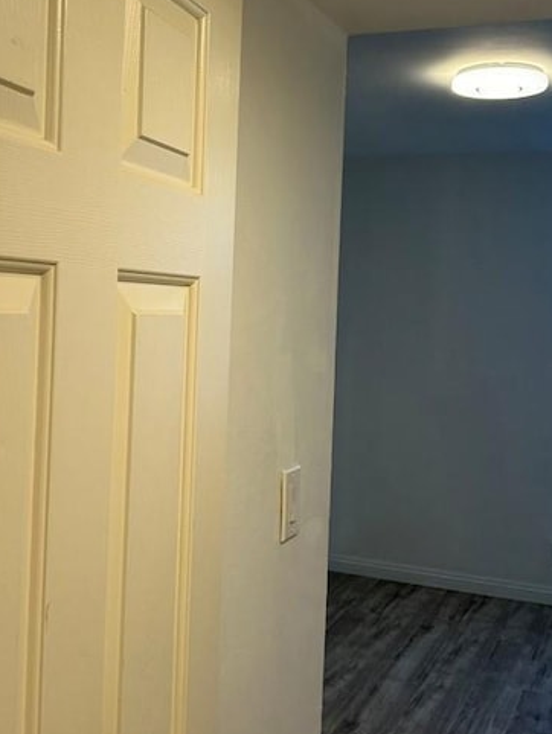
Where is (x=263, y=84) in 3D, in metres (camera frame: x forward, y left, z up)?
(1.40, 0.02, 0.46)

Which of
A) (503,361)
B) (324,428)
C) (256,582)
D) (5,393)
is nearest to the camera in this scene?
(5,393)

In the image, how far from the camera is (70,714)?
858mm

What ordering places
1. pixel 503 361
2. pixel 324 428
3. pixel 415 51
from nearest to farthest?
1. pixel 324 428
2. pixel 415 51
3. pixel 503 361

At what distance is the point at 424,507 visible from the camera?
5.19 meters

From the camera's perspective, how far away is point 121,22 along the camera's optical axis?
33.4 inches

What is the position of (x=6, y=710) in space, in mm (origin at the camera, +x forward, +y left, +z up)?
(770, 230, -293)

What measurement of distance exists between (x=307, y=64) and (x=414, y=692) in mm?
3014

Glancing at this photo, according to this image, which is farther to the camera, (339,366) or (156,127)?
(339,366)

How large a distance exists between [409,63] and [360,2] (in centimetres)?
152

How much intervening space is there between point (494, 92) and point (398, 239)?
215cm

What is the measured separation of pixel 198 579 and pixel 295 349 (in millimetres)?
588

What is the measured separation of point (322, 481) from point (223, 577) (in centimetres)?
47

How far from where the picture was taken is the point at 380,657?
4.19 metres

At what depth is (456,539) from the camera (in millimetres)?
5141

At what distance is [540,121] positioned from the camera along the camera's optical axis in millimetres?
3947

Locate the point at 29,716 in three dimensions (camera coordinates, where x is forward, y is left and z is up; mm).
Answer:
(800, 219, -309)

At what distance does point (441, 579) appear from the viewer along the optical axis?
519 centimetres

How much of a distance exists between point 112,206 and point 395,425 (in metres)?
4.48

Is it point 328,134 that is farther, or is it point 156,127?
point 328,134

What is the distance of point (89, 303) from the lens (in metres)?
0.83

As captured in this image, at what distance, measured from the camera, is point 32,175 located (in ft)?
2.42

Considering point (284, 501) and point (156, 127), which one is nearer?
point (156, 127)
